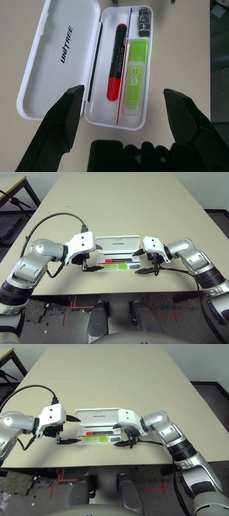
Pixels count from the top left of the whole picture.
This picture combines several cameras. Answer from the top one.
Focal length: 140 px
### The light-green stick @ (135, 76) — depth?
20 centimetres.

### What's the extra depth of the tiny dark grey block @ (143, 22) beyond point (38, 79)?
7 centimetres.

### Would point (77, 138) be more than 30 centimetres from the camera in this shot?
No.

